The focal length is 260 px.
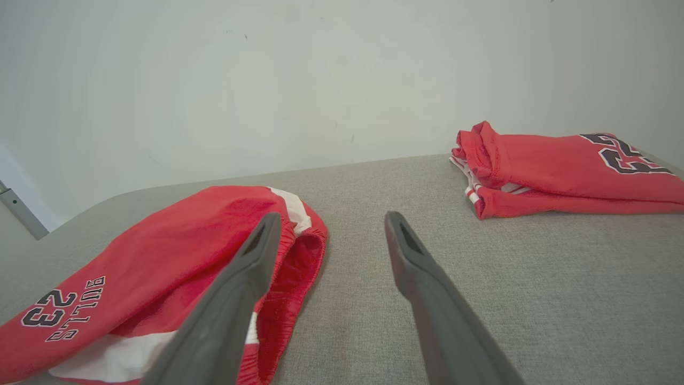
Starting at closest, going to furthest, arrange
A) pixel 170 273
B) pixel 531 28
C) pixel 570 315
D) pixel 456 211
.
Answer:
1. pixel 570 315
2. pixel 170 273
3. pixel 456 211
4. pixel 531 28

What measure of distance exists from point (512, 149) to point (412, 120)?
26.5 centimetres

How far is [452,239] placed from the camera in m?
0.232

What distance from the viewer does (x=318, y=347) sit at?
0.576ft

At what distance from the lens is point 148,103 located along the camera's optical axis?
23.91 inches

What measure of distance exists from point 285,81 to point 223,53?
140mm

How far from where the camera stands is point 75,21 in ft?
1.781

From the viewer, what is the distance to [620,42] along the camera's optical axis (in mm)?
409

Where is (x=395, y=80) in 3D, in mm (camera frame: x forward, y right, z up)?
(500, 104, 214)

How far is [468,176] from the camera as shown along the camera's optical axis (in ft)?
1.034

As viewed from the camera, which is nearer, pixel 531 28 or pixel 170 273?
pixel 170 273

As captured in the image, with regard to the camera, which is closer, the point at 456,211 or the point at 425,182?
the point at 456,211

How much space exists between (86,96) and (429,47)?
814 millimetres

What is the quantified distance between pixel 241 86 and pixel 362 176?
0.362 m

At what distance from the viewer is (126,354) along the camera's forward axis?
0.180m

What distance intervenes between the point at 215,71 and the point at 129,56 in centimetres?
21.3

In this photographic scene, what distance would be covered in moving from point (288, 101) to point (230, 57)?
5.64 inches

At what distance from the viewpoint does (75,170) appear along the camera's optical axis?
749mm

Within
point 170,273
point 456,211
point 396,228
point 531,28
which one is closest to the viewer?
point 396,228

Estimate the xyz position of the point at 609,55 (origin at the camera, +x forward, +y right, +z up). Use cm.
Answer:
(42.1, 45.8, 23.3)

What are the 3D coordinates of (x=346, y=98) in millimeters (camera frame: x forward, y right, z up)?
(530, 10, 190)

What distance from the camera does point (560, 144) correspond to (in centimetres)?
28.0

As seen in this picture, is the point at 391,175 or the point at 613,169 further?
the point at 391,175
